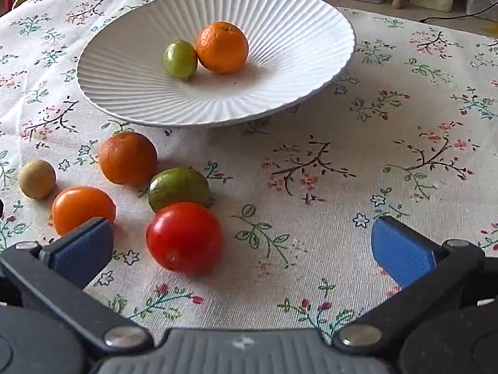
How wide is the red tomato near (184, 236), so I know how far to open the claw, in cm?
3.8cm
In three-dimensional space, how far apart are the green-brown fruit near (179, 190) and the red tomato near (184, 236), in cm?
3.6cm
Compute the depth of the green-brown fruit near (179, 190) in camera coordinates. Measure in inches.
8.3in
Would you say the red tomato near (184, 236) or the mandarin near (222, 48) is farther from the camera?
The mandarin
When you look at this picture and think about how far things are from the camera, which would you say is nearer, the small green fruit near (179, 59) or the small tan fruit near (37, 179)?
The small tan fruit
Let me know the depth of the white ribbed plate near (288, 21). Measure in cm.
34.0cm
